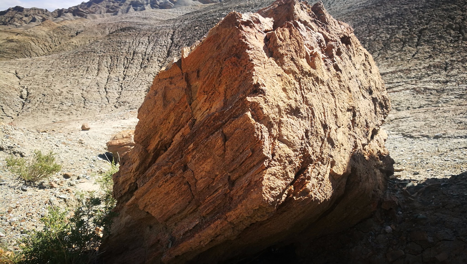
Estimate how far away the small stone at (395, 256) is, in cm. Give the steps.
Endpoints: (387, 258), (402, 250)
Physical size ≈ 24.6 cm
Size in pixels = √((402 − 387)² + (258 − 250)²) = 17 px
Focal length ≈ 320 px
Distance = focal length × physical size ÷ size in pixels = 320 × 24.6 ÷ 17 = 463.1 cm
